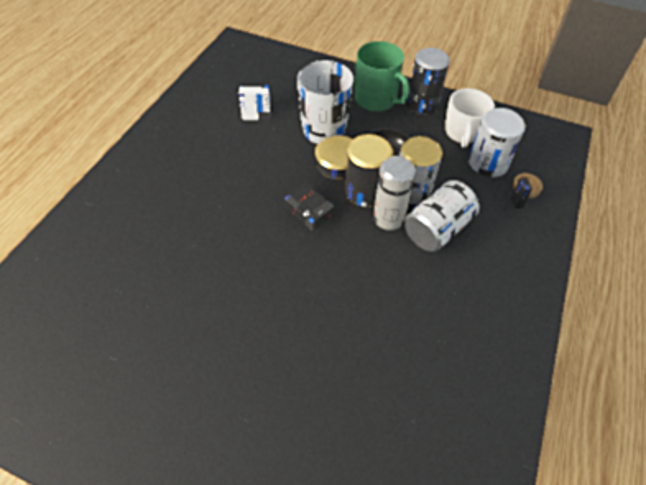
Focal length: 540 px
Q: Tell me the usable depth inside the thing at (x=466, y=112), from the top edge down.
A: Roughly 6.8 centimetres.
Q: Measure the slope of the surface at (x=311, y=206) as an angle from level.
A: Roughly 1 degree.
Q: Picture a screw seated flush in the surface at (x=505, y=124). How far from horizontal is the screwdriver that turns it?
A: Roughly 90 degrees.
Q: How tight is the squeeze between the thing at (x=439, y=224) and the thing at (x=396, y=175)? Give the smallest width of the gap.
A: Roughly 0.8 centimetres.
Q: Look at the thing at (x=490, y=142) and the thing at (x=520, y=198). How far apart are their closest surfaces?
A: Roughly 5.1 centimetres.
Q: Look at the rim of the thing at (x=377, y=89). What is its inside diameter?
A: Roughly 9.0 centimetres.
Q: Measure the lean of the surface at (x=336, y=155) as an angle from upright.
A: Roughly 90 degrees.
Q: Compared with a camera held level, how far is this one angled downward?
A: Roughly 56 degrees.
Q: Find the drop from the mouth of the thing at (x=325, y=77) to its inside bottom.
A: Roughly 12.0 centimetres.
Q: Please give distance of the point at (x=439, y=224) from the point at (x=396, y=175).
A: Roughly 10.7 centimetres.
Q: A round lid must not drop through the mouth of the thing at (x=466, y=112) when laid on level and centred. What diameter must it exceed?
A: Roughly 7.7 centimetres.
